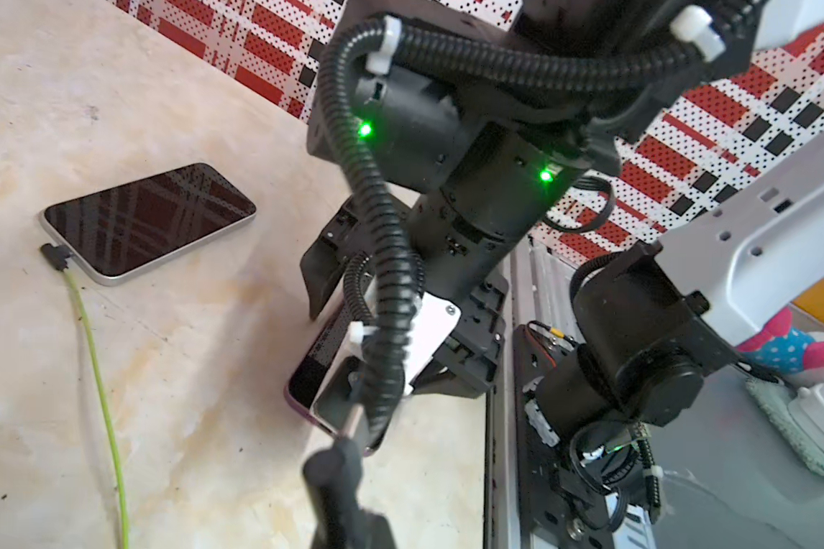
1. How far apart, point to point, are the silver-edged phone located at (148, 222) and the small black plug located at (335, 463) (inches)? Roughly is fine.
The Euclidean distance from the silver-edged phone located at (148, 222) to the small black plug located at (335, 463) measures 12 inches.
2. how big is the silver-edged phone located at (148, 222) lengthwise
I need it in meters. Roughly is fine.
Based on the photo, the length of the silver-edged phone located at (148, 222) is estimated at 0.15 meters.
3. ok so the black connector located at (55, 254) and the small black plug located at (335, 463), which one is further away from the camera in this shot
Checking the black connector located at (55, 254) against the small black plug located at (335, 463), the farther from the camera turns out to be the black connector.
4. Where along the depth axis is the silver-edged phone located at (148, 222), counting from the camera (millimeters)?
The depth of the silver-edged phone located at (148, 222) is 350 millimeters.
